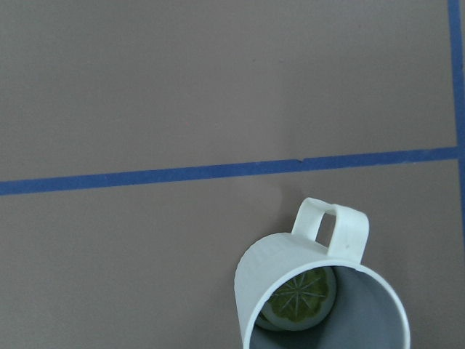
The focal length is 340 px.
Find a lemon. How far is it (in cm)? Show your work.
Pixel: (298, 298)
Opposite edges: (256, 325), (336, 285)
Apparent size = √((336 − 256)² + (325 − 285)²) = 89 px
Actual size ≈ 5.9 cm
Distance = focal length × actual size / apparent size = 340 × 5.9 / 89 = 22.5 cm
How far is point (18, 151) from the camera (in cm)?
23.5
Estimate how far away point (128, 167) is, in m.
0.240
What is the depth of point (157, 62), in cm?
24.0
